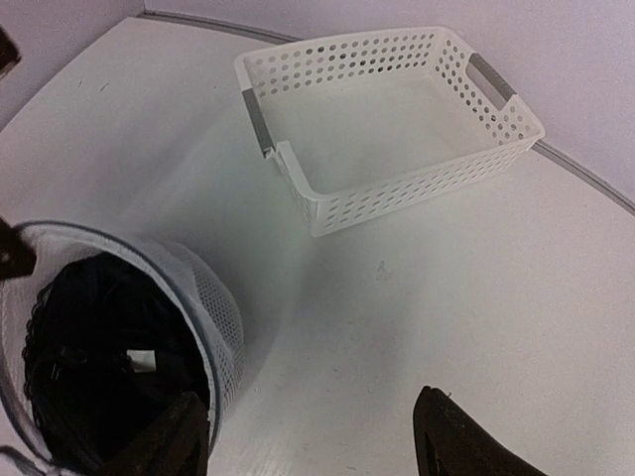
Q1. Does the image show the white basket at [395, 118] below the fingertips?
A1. No.

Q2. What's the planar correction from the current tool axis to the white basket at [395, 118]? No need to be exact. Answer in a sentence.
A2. Correction is 0.11 m to the right and 0.05 m up.

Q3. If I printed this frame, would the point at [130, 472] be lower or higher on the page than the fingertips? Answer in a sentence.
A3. The point at [130, 472] is lower in the frame.

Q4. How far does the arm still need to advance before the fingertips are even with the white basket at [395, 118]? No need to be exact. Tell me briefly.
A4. Roughly 0.36 m ahead of the tips.

